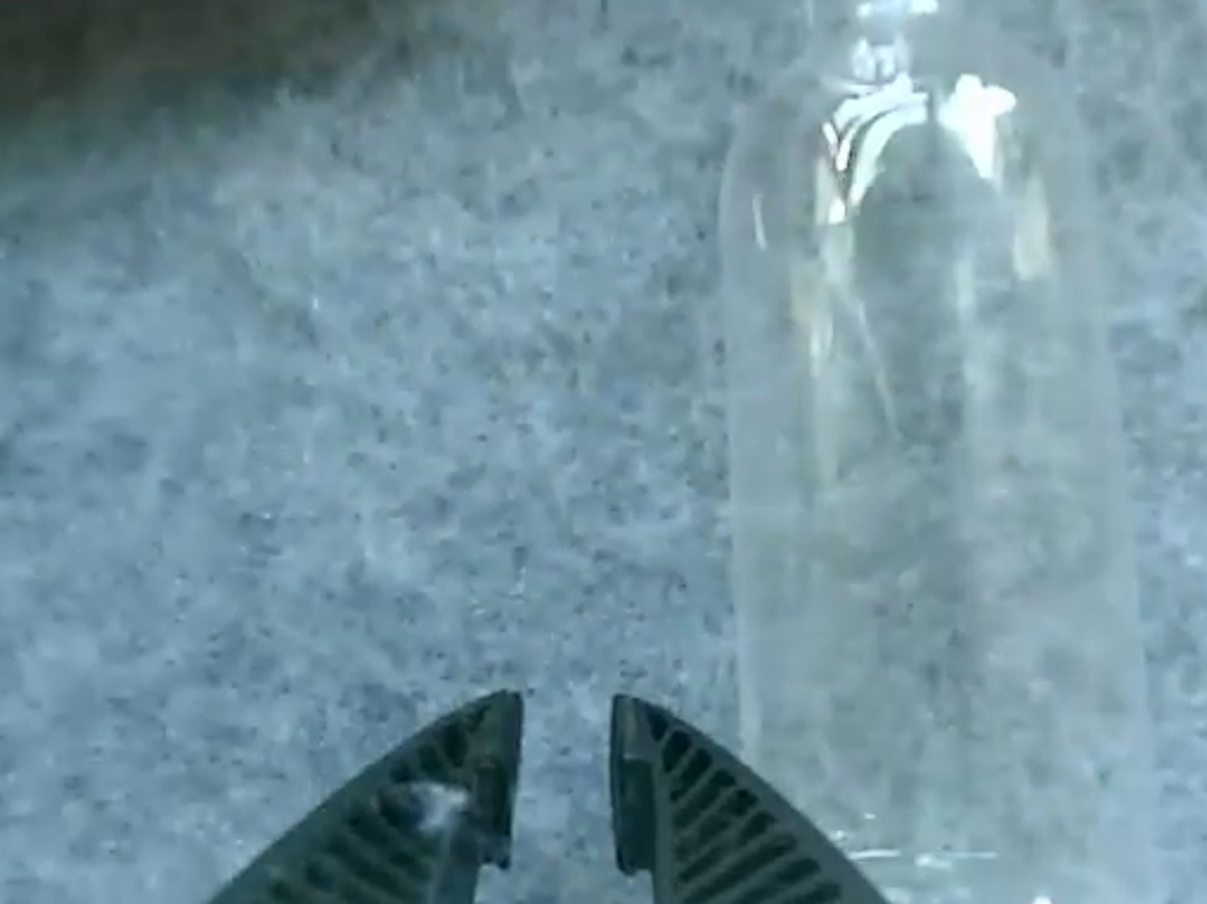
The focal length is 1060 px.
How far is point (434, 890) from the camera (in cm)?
9.4
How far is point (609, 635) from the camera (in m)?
0.136
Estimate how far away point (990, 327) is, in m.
0.142
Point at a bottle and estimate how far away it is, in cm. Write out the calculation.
Location: (936, 585)
Endpoints: (733, 455), (1123, 438)
Size in pixels = sqrt((1123 - 733)^2 + (455 - 438)^2) = 390 px
Real size ≈ 5.1 cm
Distance from the camera = focal length * real size / size in pixels = 1060 * 5.1 / 390 = 13.9 cm
